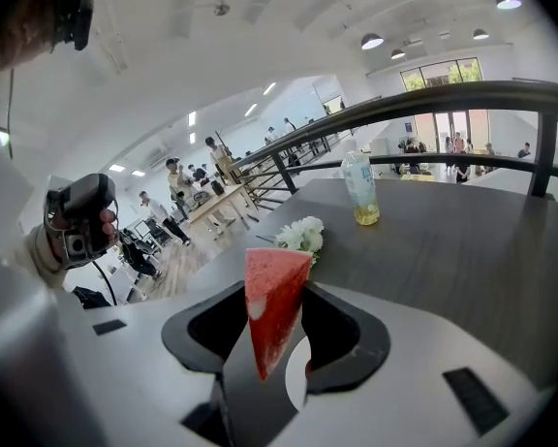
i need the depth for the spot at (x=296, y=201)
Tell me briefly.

Its depth is about 0.667 metres.

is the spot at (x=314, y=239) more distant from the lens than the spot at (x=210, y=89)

nope

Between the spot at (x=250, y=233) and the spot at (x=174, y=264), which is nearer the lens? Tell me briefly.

It looks like the spot at (x=250, y=233) is nearer.

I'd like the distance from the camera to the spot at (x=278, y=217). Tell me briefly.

Roughly 0.626 metres from the viewpoint.

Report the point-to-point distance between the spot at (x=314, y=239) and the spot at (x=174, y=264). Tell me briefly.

I get 3.823 metres.

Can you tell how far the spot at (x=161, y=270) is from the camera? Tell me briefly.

About 3.121 metres from the camera.

